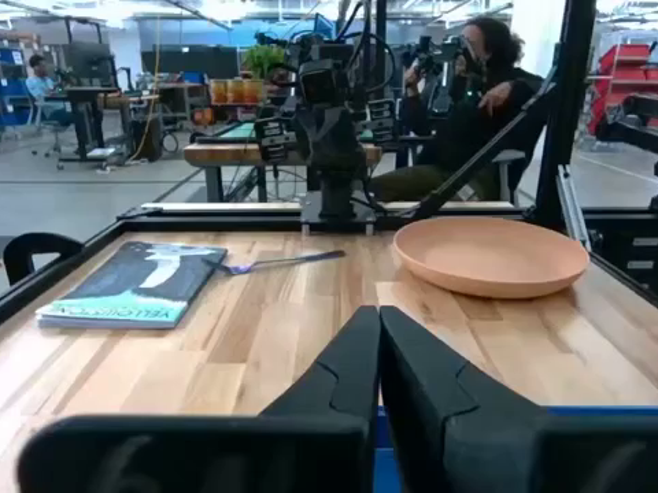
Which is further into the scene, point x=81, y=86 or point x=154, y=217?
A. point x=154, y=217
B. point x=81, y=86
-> B.
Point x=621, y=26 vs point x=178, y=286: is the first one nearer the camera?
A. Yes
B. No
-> B.
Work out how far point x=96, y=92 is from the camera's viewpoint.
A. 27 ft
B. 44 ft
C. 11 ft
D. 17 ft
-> D.
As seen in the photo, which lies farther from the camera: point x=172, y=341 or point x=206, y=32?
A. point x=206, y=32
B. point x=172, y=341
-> A.
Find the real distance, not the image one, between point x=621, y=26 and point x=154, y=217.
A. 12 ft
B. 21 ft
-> B.
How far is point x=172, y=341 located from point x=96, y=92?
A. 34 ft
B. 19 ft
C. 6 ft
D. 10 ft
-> B.
